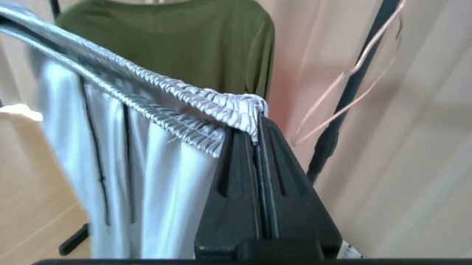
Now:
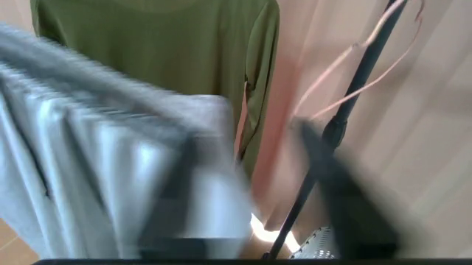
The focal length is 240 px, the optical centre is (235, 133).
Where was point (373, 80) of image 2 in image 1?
[366, 94]
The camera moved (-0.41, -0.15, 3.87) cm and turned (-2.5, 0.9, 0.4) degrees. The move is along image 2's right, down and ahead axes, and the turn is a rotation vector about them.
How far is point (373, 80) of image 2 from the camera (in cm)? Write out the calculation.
In image 1: (366, 94)
Lens distortion: small
Without the rotation = (366, 94) rotated by (2.5, -0.9, -0.4) degrees = (362, 83)
Disparity in x = 362 − 373 = -11 px
Pixels from centre = 362 − 235 = 127 px
Depth = (focal length × move right − pixels from centre × move ahead) / disparity = (240 × (-0.41) − 127 × 3.87) / (-11) = (-98.4 − 491.49) / (-11) = -589.89 / (-11) = 53.6 cm
